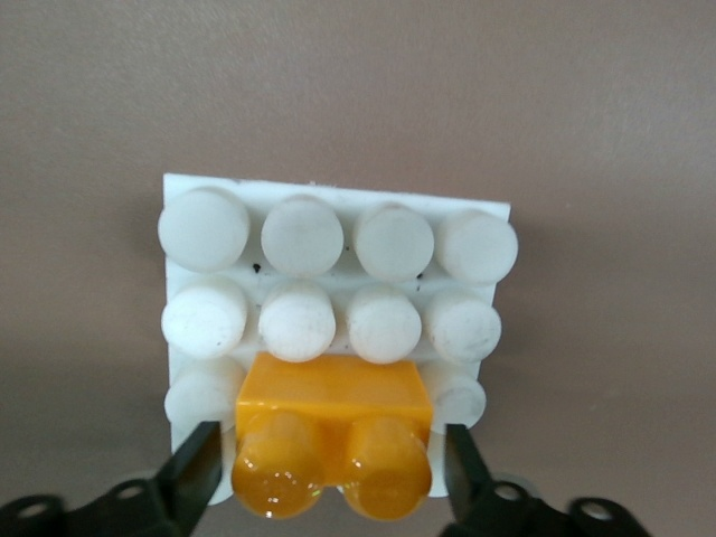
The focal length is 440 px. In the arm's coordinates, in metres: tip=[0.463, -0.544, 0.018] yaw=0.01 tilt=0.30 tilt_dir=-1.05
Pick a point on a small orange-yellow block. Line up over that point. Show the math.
Small orange-yellow block: at (327, 420)
Where the gripper would land: (334, 437)
Error right in the picture ≈ -0.004 m
Error up in the picture ≈ 0.027 m
Picture right, in the arm's axes = (cos(yaw), sin(yaw)) = (cos(0.01), sin(0.01)) = (1.000, 0.010)
Picture up, in the arm's axes = (-sin(yaw), cos(yaw)) = (-0.010, 1.000)
Move = error right × picture right + error up × picture up = -0.004 × (1.000, 0.010) + 0.027 × (-0.010, 1.000) = (-0.004, 0.027) m
Goal = tip + move = (0.463, -0.544) + (-0.004, 0.027) = (0.459, -0.517) m
Length of the move = √((-0.004)² + 0.027²) = 0.027 m
Lined up before moving (within 0.02 m)? 0.027 ≥ 0.02, so no
